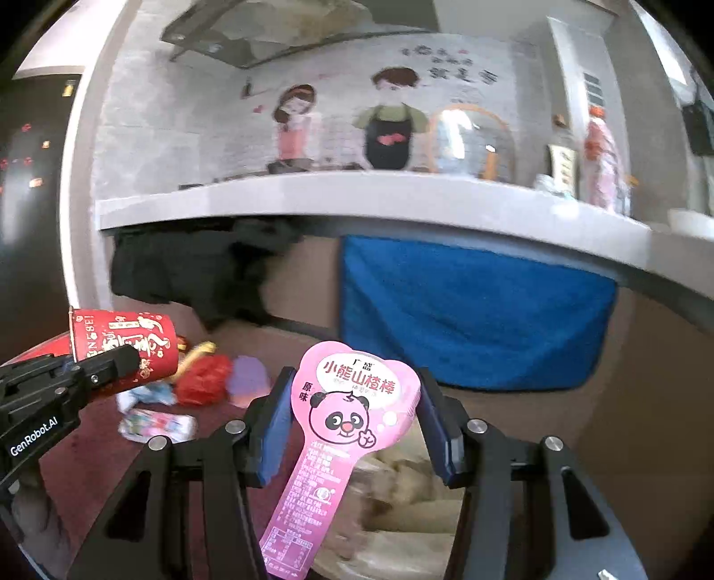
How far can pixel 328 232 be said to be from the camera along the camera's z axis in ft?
1.126

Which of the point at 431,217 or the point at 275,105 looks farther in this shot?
the point at 275,105

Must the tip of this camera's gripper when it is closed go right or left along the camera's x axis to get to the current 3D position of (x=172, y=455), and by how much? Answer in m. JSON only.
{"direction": "left", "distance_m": 0.057}

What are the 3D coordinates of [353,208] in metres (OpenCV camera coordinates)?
(-0.002, -0.107, 0.299)

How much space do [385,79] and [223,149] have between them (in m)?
0.773

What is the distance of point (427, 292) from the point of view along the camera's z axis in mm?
306

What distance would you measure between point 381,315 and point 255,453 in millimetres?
272

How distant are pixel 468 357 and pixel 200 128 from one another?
1336mm

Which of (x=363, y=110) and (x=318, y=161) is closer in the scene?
(x=363, y=110)

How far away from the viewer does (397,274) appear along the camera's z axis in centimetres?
31.4

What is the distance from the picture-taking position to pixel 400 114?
29.00 inches

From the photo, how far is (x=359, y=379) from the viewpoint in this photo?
0.103m

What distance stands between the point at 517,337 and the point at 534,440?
19.3 centimetres

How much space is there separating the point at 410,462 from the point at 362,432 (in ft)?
1.003

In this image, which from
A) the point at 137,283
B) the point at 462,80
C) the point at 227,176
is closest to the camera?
the point at 137,283

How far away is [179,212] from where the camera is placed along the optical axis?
0.409 metres

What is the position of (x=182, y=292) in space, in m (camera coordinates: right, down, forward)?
(-0.302, -0.018, 0.411)

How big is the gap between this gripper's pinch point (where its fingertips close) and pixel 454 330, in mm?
212

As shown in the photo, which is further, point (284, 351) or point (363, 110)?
point (363, 110)

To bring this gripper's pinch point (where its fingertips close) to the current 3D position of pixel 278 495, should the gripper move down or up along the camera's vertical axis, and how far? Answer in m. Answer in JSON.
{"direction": "down", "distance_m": 0.208}

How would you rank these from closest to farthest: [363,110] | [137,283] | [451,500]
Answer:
[451,500] → [137,283] → [363,110]

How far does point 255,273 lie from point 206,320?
131 mm

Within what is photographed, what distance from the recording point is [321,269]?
1.186 feet

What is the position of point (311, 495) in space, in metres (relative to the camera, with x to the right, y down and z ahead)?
(-0.015, 0.068, 0.078)

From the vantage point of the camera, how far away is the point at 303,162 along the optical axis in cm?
90.5

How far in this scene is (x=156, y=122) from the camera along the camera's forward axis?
0.688 m

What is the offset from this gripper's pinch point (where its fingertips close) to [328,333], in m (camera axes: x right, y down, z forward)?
(-0.039, 0.007, 0.260)
